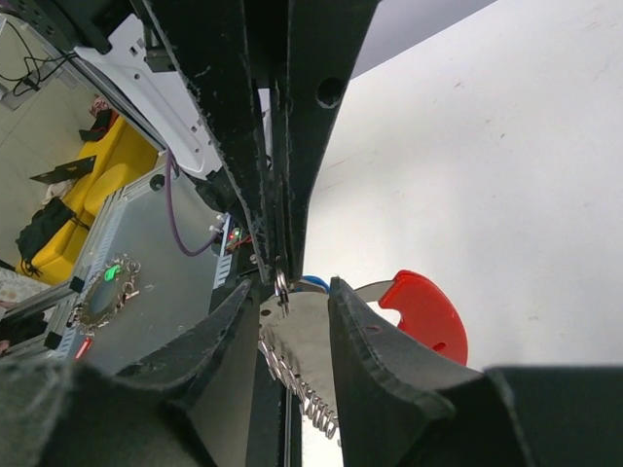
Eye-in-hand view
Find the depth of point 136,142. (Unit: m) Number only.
3.004
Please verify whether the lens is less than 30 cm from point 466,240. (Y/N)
N
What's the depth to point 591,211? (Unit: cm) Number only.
38.3
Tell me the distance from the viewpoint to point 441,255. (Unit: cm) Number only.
43.8
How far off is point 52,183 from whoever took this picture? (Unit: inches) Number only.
109.7
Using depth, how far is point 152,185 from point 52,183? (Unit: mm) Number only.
2360
